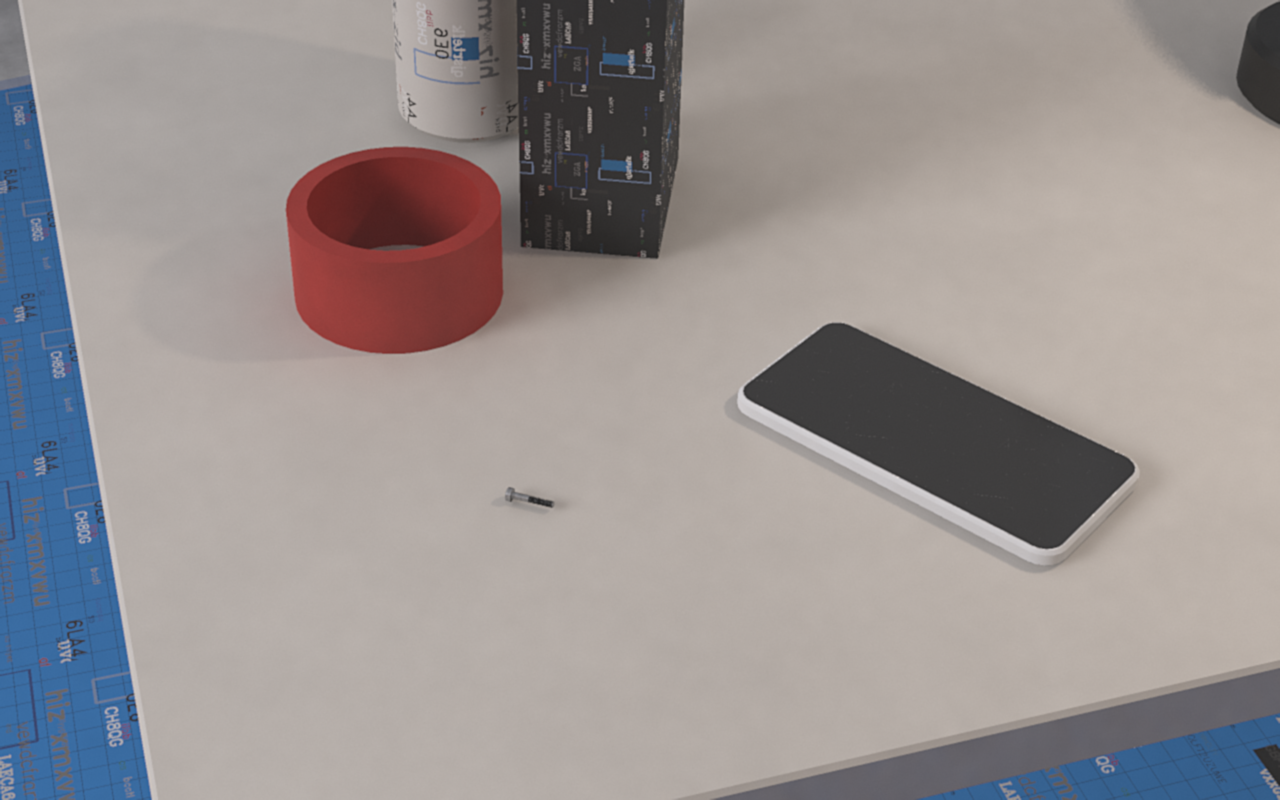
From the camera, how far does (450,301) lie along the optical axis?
885 mm

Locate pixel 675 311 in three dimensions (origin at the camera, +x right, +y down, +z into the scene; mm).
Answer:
(16, -40, 922)

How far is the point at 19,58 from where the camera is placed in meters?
2.716

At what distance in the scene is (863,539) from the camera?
0.804 metres

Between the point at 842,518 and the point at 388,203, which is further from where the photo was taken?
the point at 388,203

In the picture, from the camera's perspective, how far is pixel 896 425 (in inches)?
33.38

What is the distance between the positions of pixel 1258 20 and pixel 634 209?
0.375 meters

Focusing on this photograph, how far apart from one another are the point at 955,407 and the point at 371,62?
407mm

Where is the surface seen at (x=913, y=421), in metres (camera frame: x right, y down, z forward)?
(0.113, 0.009, 0.850)

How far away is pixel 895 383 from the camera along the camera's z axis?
0.870 metres

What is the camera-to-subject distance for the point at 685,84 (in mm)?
1084

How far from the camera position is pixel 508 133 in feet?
3.404

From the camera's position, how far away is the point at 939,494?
81.4 centimetres

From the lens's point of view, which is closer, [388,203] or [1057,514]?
[1057,514]

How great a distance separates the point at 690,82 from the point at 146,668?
481mm

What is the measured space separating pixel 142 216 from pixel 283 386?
154mm

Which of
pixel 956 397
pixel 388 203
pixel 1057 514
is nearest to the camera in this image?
pixel 1057 514

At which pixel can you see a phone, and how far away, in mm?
[941, 441], 840 mm
